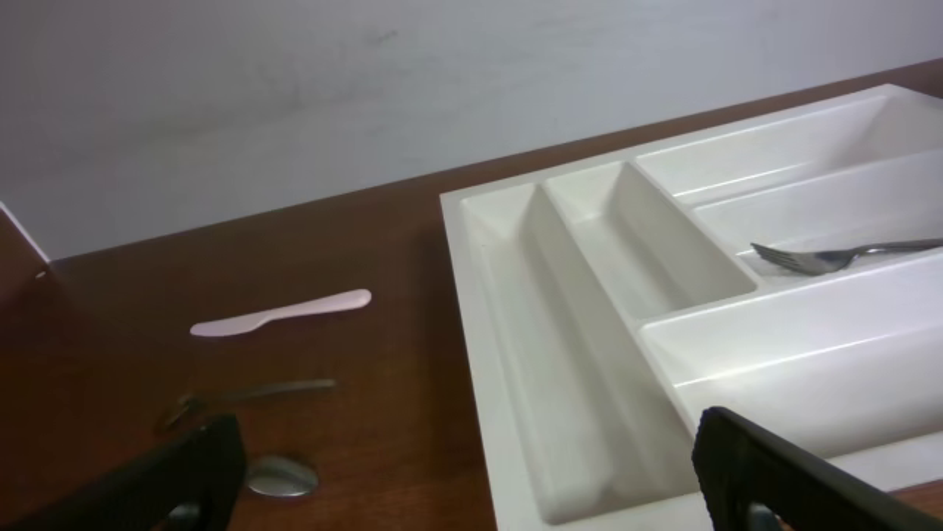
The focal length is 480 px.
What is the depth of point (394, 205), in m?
0.557
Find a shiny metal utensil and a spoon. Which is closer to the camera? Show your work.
Shiny metal utensil: pixel (830, 260), depth ≈ 33.7 cm
Spoon: pixel (280, 478), depth ≈ 28.0 cm
Compare the depths: 28.0 < 33.7
Closer: spoon
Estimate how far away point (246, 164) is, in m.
0.582
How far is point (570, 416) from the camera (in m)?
0.286
